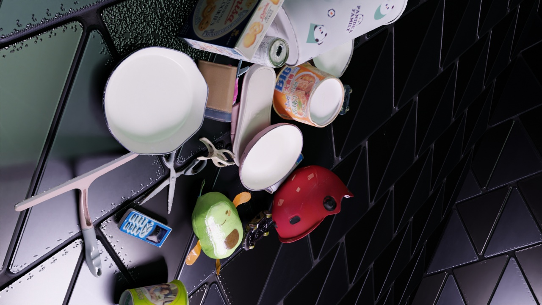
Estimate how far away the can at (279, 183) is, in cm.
105.5
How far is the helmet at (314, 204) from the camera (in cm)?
106.1
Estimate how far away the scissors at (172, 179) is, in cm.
83.3
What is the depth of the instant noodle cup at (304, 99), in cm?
92.0
